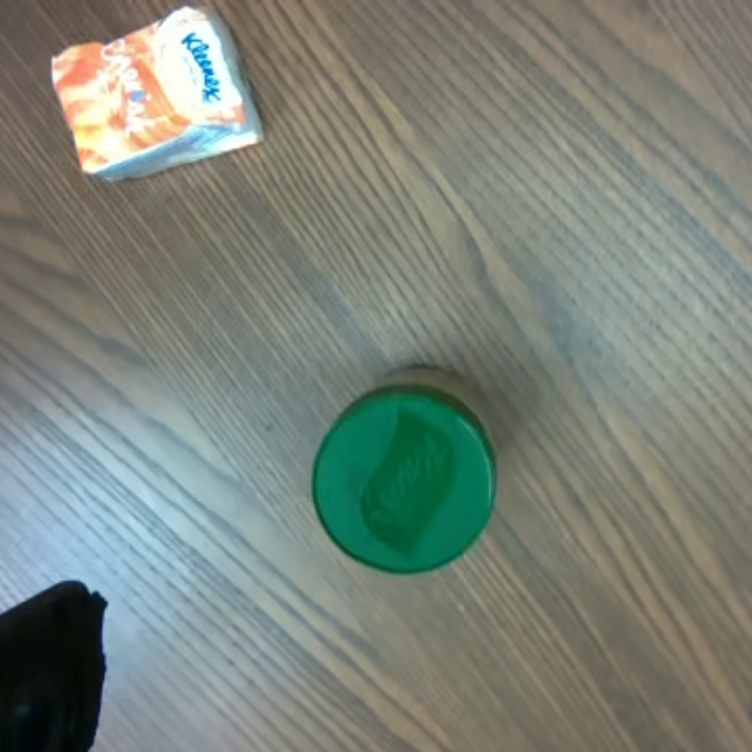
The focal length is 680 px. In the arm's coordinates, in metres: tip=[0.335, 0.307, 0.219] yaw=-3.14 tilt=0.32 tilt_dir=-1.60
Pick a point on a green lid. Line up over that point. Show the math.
Green lid: pixel (406, 462)
Going straight down, the gripper lands at: (454, 429)
Error right in the picture ≈ -0.017 m
Error up in the picture ≈ -0.012 m
Picture right, in the arm's axes = (cos(yaw), sin(yaw)) = (cos(-3.14), sin(-3.14)) = (-1.000, -0.002)
Picture up, in the arm's axes = (-sin(yaw), cos(yaw)) = (0.002, -1.000)
Move = error right × picture right + error up × picture up = -0.017 × (-1.000, -0.002) + (-0.012) × (0.002, -1.000) = (0.017, 0.012) m
Goal = tip + move = (0.335, 0.307) + (0.017, 0.012) = (0.352, 0.319) m
Length of the move = √(0.017² + 0.012²) = 0.021 m
Lined up before moving (within 0.02 m)? 0.021 ≥ 0.02, so no
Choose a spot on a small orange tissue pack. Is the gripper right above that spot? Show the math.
Small orange tissue pack: pixel (155, 95)
Going straight down, the gripper lands at: (454, 429)
Error right in the picture ≈ -0.124 m
Error up in the picture ≈ 0.127 m
Picture right, in the arm's axes = (cos(yaw), sin(yaw)) = (cos(-3.14), sin(-3.14)) = (-1.000, -0.002)
Picture up, in the arm's axes = (-sin(yaw), cos(yaw)) = (0.002, -1.000)
Move = error right × picture right + error up × picture up = -0.124 × (-1.000, -0.002) + 0.127 × (0.002, -1.000) = (0.124, -0.127) m
Goal = tip + move = (0.335, 0.307) + (0.124, -0.127) = (0.459, 0.180) m
Length of the move = √(0.124² + (-0.127)²) = 0.177 m
Lined up (within 0.02 m)? 0.177 ≥ 0.02, so no
